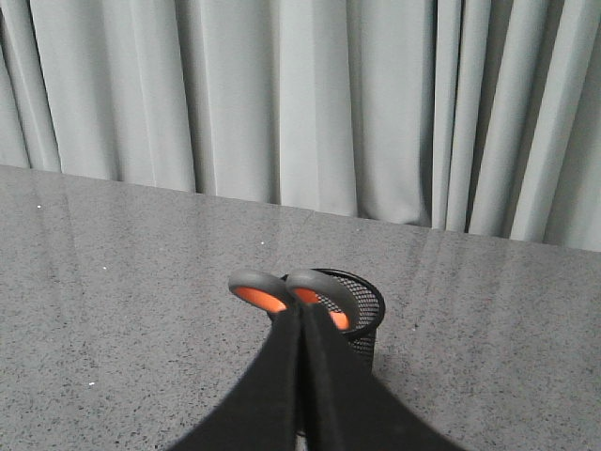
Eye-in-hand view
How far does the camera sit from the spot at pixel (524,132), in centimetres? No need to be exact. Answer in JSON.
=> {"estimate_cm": 67}
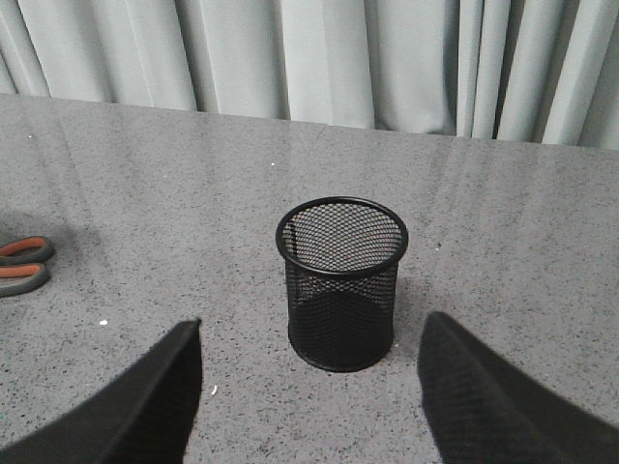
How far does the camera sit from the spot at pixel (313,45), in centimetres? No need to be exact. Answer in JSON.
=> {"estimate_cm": 64}
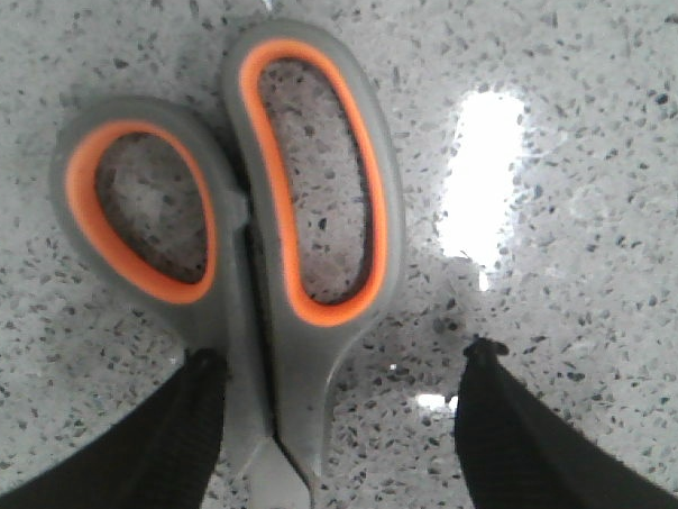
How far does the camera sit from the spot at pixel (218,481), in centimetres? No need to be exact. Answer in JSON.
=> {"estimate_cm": 15}
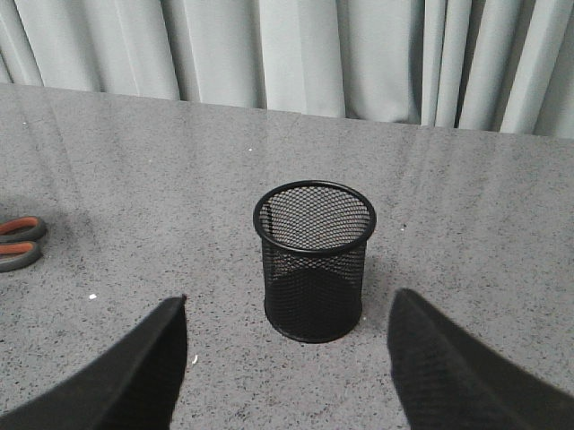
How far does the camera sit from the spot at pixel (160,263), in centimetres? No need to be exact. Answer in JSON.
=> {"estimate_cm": 42}
